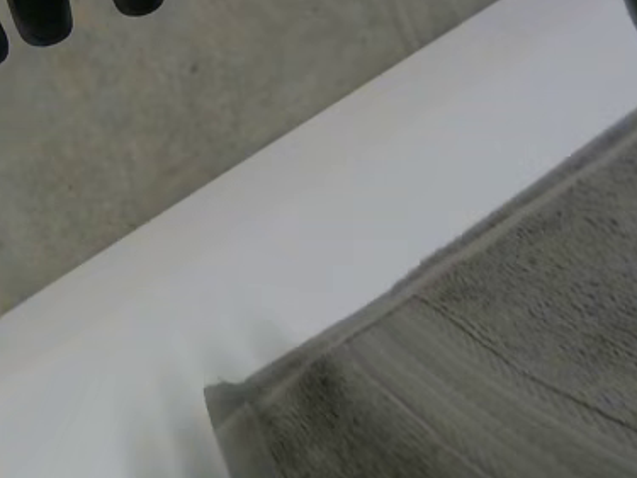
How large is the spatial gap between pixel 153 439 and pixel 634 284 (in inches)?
9.35

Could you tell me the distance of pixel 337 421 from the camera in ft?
0.97

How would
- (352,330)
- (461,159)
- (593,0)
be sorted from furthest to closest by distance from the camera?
(593,0), (461,159), (352,330)

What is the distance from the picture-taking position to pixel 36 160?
58.1 cm

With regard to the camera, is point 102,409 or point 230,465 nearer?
point 230,465

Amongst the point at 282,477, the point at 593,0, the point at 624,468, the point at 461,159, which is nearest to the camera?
the point at 624,468

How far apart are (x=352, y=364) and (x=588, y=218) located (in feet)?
0.44

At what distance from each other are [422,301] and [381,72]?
39.3 cm

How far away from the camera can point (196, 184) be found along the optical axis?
25.23 inches

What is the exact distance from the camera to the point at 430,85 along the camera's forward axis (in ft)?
1.92

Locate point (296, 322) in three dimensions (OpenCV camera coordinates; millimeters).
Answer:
(-13, 47, 376)

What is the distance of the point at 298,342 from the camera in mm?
358

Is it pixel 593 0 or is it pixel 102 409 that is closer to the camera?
pixel 102 409

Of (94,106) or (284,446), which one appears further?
(94,106)

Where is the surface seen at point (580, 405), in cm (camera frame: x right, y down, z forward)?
(9.1, 5.9, 24.4)

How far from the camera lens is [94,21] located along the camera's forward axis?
568 mm

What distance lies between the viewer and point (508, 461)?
0.24m

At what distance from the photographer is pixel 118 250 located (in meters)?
0.61

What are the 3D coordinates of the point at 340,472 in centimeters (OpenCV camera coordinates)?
(0.9, 9.3, 26.9)

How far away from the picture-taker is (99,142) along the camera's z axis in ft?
1.96

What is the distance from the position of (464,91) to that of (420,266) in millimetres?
228

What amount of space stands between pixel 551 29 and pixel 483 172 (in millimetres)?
211

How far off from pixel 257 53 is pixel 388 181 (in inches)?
9.25
